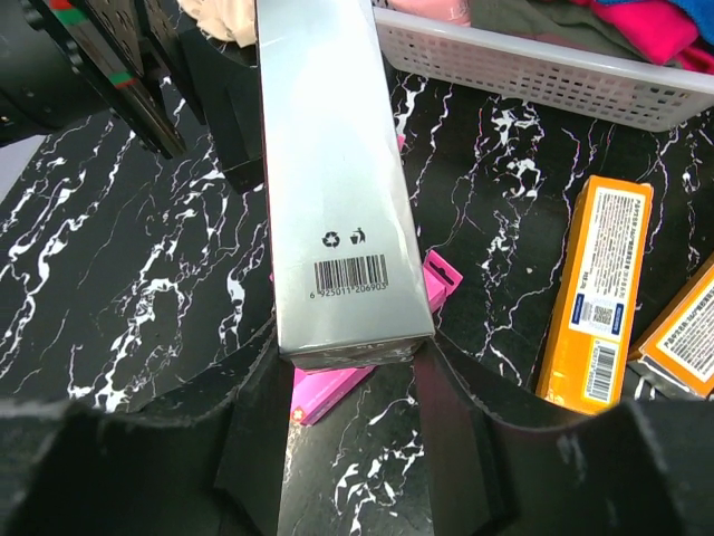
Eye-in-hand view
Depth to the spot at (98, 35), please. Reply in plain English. Measured from the camera, the spot at (98, 35) is 13.4 centimetres away.
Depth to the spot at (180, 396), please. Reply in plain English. Measured from the camera, the spot at (180, 396) is 8.3 centimetres away.
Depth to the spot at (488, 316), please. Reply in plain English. Measured from the camera, the spot at (488, 316) is 37.0 centimetres away.
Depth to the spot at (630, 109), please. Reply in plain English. Measured from the camera, the spot at (630, 109) is 36.4 centimetres away.
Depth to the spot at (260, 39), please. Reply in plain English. Measured from the camera, the spot at (260, 39) is 14.0 centimetres away.
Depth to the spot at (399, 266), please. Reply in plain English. Measured from the camera, the spot at (399, 266) is 11.6 centimetres away.
